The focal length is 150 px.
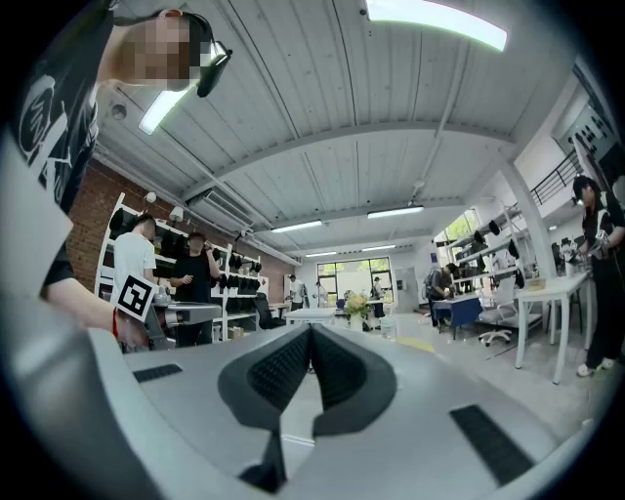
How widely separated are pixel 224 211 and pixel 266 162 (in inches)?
58.15

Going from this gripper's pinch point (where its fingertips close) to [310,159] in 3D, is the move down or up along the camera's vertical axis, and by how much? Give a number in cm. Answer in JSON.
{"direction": "up", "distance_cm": 142.6}

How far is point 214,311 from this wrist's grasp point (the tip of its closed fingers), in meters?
0.251

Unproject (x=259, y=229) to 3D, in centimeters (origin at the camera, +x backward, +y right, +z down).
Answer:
(-385.3, -153.8, -58.2)

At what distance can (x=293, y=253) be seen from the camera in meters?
5.441

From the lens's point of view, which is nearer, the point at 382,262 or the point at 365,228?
the point at 365,228

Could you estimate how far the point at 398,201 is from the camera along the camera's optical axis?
300.5 centimetres

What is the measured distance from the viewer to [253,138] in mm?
1558

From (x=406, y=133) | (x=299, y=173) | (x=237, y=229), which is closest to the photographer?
(x=406, y=133)

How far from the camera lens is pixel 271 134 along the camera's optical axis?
1.545 metres

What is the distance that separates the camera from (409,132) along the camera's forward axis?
1.272 m

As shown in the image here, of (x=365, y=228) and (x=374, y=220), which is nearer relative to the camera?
(x=374, y=220)

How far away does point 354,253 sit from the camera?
17.550 feet

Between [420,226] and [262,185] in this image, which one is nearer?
[262,185]

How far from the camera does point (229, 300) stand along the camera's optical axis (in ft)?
8.313

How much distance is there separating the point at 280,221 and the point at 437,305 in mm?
4123

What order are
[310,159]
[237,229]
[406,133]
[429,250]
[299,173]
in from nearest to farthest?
[406,133] → [310,159] → [299,173] → [237,229] → [429,250]

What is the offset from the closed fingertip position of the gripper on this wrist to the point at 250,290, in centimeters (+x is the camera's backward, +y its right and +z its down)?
(-307.5, -149.8, 86.1)

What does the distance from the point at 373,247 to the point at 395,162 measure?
340.3cm

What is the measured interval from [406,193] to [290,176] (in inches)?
94.65

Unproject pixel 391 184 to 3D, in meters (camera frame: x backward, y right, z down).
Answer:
(-2.473, 1.442, -1.280)

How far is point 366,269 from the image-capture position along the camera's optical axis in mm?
5206

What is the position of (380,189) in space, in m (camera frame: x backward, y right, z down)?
(-2.659, 1.294, -1.221)

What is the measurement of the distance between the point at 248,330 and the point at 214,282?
1698 millimetres

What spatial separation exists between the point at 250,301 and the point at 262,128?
3.286m

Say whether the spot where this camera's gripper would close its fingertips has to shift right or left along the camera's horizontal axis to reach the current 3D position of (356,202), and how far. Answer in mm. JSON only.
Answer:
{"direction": "right", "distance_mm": 926}

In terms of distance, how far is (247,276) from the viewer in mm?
3156
